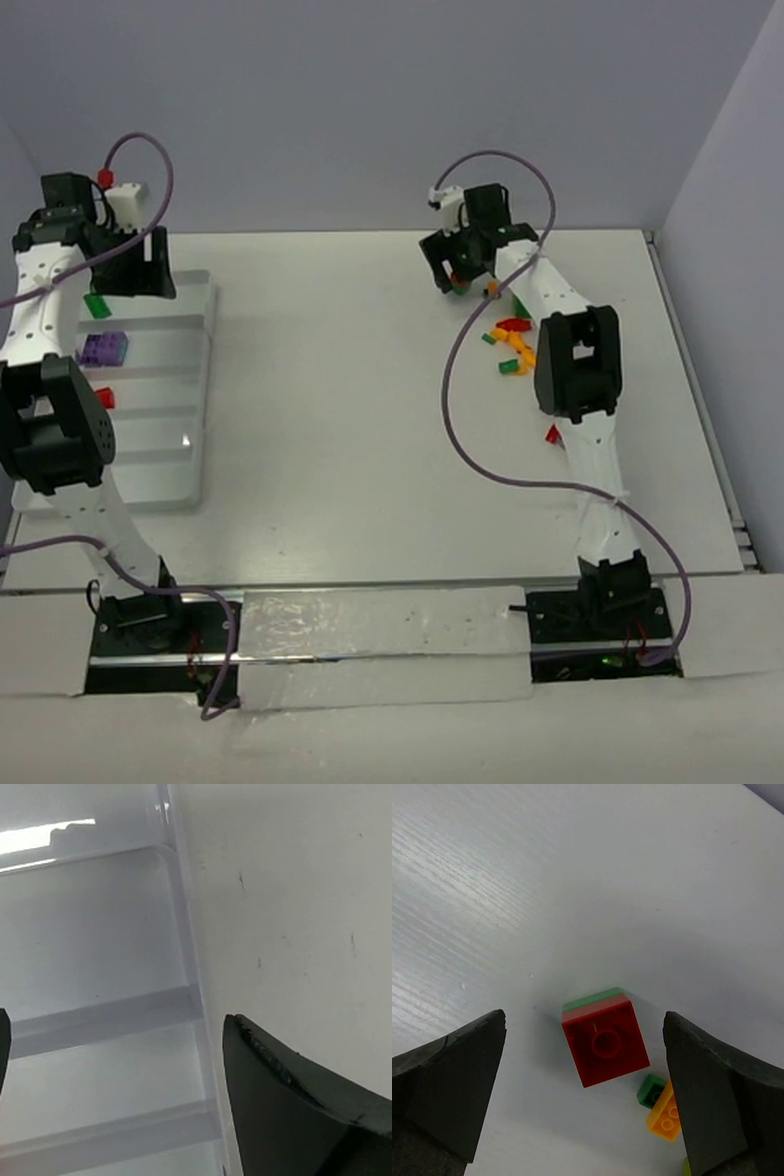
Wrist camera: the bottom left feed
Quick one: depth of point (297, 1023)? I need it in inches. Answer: 13.4
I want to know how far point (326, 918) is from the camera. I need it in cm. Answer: 32.6
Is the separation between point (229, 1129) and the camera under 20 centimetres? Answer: no
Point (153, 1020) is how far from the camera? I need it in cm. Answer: 31.3
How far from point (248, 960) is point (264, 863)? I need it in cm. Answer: 6.1
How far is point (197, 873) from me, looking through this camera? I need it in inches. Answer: 11.8
